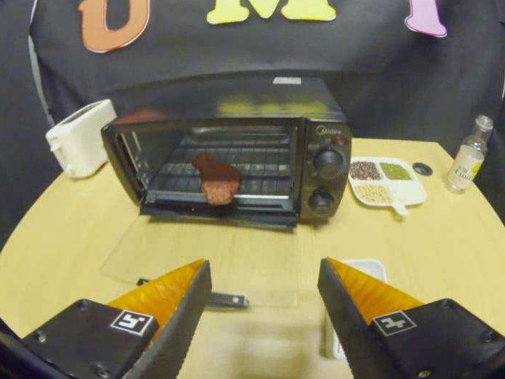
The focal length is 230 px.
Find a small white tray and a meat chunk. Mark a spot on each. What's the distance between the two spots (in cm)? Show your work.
Small white tray: pixel (404, 189), depth ≈ 40.1 cm
Meat chunk: pixel (218, 173), depth ≈ 37.3 cm
Offset in the image plane ≈ 35.0 cm
Depth offset = 40.1 - 37.3 = 2.8 cm
Total distance = √(offset in the image plane² + depth offset²) = √(35.0² + 2.8²) = 35.1 cm
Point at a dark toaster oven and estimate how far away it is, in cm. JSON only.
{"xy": [263, 120], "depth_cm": 25.7}
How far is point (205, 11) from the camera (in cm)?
48.4
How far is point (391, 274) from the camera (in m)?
0.264
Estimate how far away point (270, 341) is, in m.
0.197
